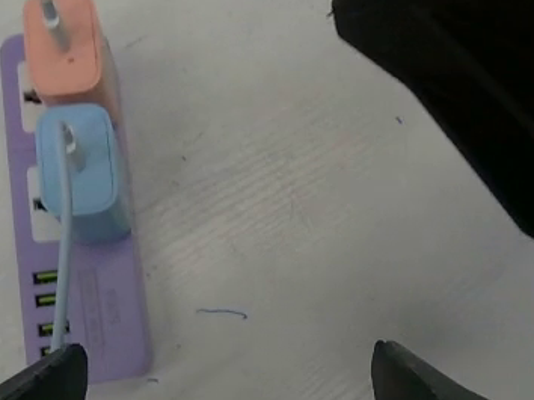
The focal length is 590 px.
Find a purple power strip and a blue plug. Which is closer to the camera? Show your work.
Purple power strip: at (107, 298), depth ~ 24.5 cm
Blue plug: at (100, 210), depth ~ 21.0 cm
Comparison: 21.0 < 24.5
Closer: blue plug
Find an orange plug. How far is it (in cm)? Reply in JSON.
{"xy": [77, 74], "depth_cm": 21.8}
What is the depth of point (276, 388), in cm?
27.5
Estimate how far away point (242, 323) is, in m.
0.279
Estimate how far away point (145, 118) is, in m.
0.292
